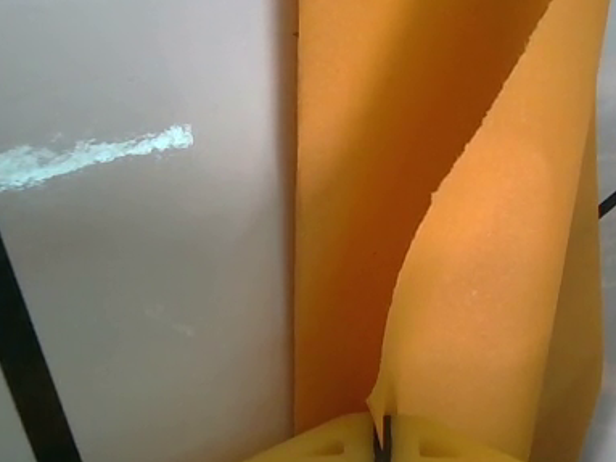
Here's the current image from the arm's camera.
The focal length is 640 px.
1. Report the depth difference of the spot at (599, 174) with respect to the spot at (489, 361). No need to be exact. Answer in a sentence.
Subtracting the depth of the spot at (489, 361) from that of the spot at (599, 174) gives 64 mm.
2. Please estimate how far the spot at (163, 308) lies from the spot at (599, 174). No need to be exact. Answer in a sentence.
The direct distance between the spot at (163, 308) and the spot at (599, 174) works out to 129 mm.
3. Checking: how far is the spot at (163, 308) from my camera right now? No need to be exact. Answer in a sentence.
The spot at (163, 308) has a depth from the camera of 76 mm.
4. Does the spot at (597, 108) appear deeper in the image than the spot at (92, 210)? True or false?
true
